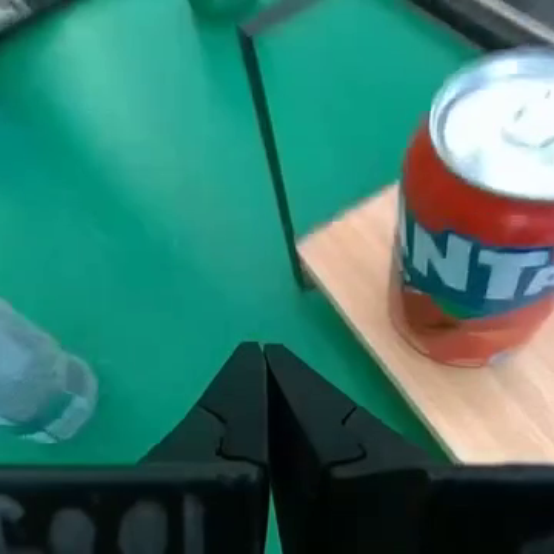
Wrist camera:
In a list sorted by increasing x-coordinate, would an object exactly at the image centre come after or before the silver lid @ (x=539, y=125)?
before

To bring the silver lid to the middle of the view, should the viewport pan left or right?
right

